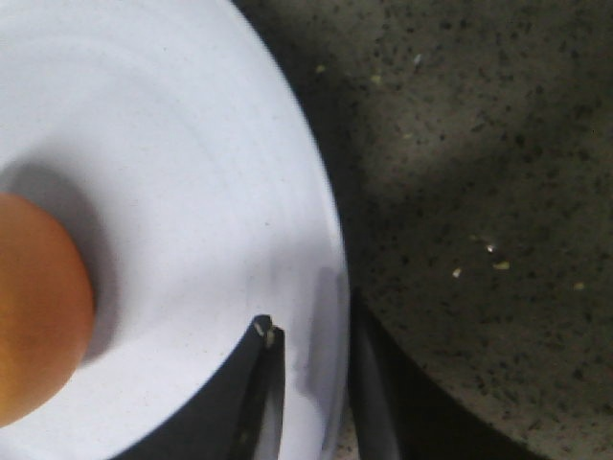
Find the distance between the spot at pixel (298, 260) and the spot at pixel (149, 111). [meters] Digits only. 0.069
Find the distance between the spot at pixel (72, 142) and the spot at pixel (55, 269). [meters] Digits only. 0.049
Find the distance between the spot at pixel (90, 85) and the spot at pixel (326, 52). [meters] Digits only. 0.079
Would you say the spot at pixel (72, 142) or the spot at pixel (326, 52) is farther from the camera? spot at pixel (72, 142)
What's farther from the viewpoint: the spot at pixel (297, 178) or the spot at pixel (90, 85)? spot at pixel (90, 85)
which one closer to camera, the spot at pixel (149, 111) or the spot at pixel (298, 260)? spot at pixel (298, 260)
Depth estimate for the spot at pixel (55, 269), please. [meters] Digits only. 0.136
